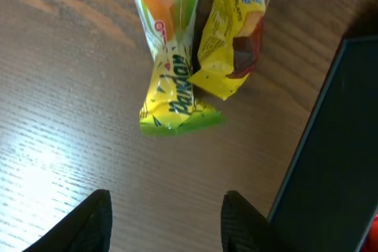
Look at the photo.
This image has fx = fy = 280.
What translation, sideways and vertical only, points the jaws at the green packet at (169, 44), in meters? right: 0.004; up: 0.029
wrist cam says up or down from the gripper's centerline for the yellow packet at (236, 23)? up
Estimate how much forward motion is left before the fingertips draw even with the yellow packet at (236, 23). Answer in meters. Digits only. 0.121
how far forward along the tool axis is the green packet at (169, 44) relative to the finger tips
Answer in meters. Digits only. 0.103
how much do we shift the wrist sideways to center the fingers on the yellow packet at (236, 23)
Answer in meters. right: 0.048
